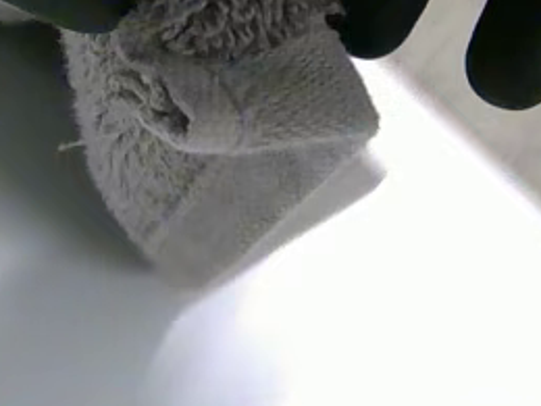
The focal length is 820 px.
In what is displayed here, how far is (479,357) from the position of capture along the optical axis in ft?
1.264

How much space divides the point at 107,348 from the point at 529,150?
0.434m

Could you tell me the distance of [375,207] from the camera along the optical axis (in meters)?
0.419

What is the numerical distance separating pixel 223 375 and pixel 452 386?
127 millimetres

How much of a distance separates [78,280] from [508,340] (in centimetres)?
24.5

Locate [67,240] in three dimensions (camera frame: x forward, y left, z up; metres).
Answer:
(0.256, 0.062, -0.011)

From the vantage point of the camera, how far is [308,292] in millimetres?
326

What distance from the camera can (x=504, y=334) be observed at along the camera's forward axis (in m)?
0.418

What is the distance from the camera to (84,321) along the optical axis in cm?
24.3

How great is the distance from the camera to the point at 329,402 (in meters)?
0.295

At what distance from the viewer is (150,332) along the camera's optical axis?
0.257 meters

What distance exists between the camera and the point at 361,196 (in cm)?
41.8

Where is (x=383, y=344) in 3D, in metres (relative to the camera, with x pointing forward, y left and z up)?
(0.341, -0.045, -0.056)

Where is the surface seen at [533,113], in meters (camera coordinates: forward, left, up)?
(0.588, -0.189, 0.065)

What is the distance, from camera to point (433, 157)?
529 millimetres
